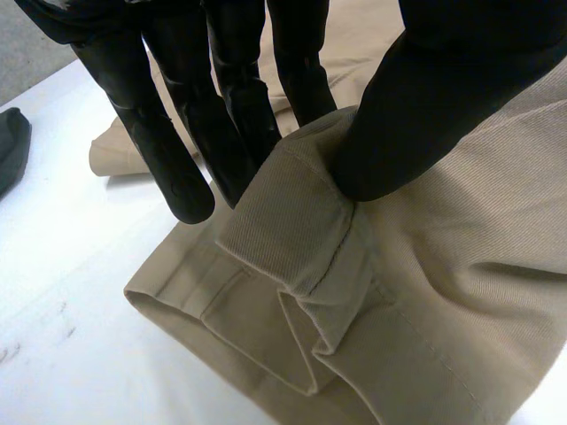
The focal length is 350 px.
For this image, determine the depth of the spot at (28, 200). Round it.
0.32 m

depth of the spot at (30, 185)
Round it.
0.34 m

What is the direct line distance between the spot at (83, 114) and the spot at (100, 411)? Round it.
0.36 m

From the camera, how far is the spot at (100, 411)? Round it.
0.17 m

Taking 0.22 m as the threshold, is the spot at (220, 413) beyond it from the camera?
Nope

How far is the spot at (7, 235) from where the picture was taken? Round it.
0.30 m

